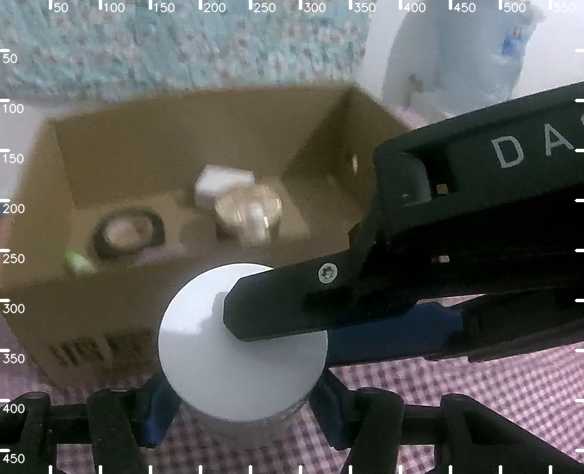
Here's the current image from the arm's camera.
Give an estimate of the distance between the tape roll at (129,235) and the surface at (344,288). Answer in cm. 28.1
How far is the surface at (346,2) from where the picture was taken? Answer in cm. 92.0
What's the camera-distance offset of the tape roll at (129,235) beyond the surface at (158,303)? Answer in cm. 12.8
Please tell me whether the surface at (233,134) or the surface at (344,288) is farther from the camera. surface at (233,134)
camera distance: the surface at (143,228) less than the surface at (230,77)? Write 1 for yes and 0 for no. 1
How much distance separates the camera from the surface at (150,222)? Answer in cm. 33.4
